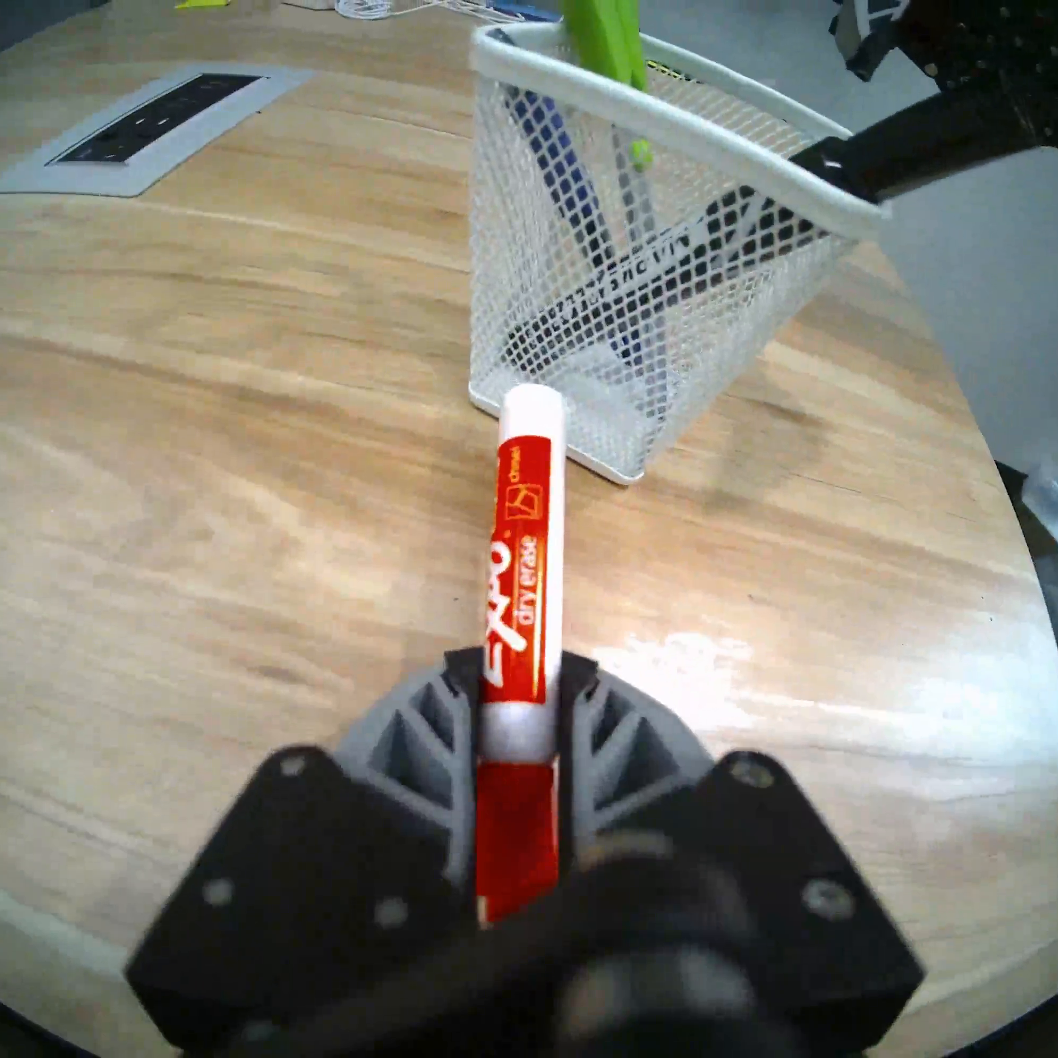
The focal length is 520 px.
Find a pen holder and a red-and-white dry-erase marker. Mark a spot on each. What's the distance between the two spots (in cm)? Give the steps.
Pen holder: pixel (648, 229), depth ≈ 11.2 cm
Red-and-white dry-erase marker: pixel (520, 674), depth ≈ 10.6 cm
Gap across the image ≈ 10.2 cm
Depth gap = 11.2 - 10.6 = 0.6 cm
Straight-line distance = √(gap across the image² + depth gap²) = √(10.2² + 0.6²) = 10.2 cm
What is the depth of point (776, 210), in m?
0.095
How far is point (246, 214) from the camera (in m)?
0.221
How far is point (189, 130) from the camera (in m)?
0.262
